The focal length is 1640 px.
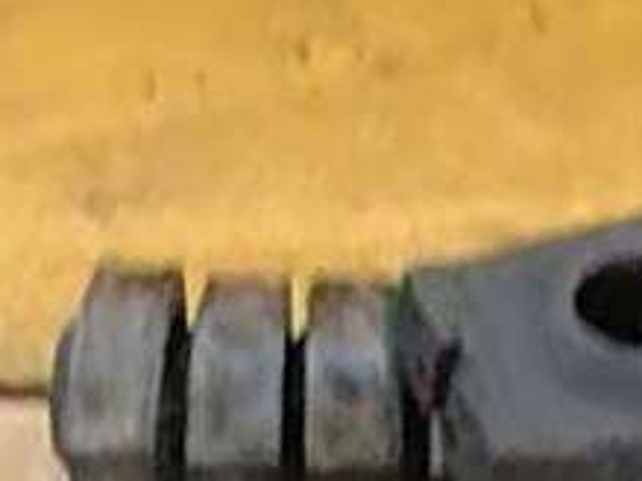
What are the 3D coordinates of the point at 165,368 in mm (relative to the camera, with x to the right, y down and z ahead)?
(-101, 83, 1064)

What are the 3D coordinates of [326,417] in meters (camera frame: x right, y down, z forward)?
(0.004, 0.113, 1.042)

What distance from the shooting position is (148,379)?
41.74 inches

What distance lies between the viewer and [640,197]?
57.51 inches

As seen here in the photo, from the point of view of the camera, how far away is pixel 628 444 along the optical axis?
3.095 feet

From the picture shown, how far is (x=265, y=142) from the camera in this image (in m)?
1.491

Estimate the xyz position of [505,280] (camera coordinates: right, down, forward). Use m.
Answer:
(0.111, 0.024, 1.002)

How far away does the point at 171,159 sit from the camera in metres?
1.471

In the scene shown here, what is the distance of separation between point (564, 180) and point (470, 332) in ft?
1.733

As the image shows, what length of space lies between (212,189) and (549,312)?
0.521 metres

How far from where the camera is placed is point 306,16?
5.407 feet

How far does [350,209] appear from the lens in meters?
1.447

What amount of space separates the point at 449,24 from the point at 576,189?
256 mm

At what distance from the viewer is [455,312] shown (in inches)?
38.81

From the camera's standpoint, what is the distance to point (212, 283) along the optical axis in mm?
1125
